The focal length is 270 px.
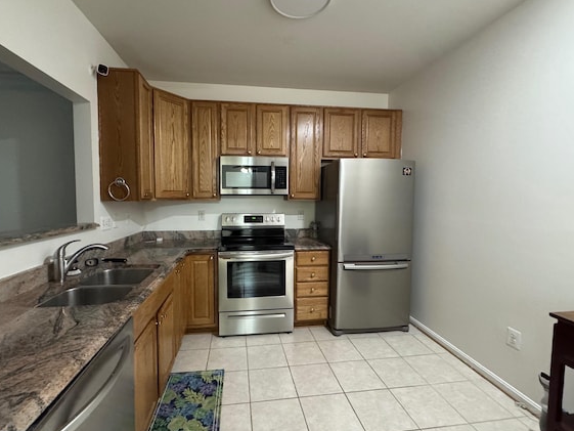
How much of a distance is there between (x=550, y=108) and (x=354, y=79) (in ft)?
5.71

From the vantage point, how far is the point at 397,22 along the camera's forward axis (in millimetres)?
1993

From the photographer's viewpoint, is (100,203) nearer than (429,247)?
Yes

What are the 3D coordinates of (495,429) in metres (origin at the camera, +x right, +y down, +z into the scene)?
(1.24, 1.28, 1.69)

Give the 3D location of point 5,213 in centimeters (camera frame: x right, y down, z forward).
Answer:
(-226, -2, 199)

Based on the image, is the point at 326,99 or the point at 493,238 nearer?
the point at 493,238

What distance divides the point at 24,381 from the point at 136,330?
0.62m

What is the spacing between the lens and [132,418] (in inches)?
47.6

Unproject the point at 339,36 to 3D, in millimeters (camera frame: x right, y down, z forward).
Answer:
(409, -1431, 2137)

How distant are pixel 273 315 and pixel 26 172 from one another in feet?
8.17

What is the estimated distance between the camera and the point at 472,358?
2.26 m

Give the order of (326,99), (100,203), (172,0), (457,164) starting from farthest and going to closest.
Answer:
(326,99) → (457,164) → (100,203) → (172,0)

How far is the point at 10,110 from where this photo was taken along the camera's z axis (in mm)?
1980

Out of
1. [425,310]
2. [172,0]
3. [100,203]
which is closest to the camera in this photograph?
[172,0]

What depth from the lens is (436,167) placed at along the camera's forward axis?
2611mm

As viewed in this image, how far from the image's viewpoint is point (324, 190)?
2958 millimetres

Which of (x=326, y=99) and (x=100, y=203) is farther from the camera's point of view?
(x=326, y=99)

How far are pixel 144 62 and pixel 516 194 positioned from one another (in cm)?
328

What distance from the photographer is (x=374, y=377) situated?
6.91ft

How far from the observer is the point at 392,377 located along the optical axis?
212 cm

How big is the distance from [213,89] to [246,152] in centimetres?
88

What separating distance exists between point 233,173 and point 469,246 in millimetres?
2229

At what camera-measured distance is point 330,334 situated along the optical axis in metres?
2.76
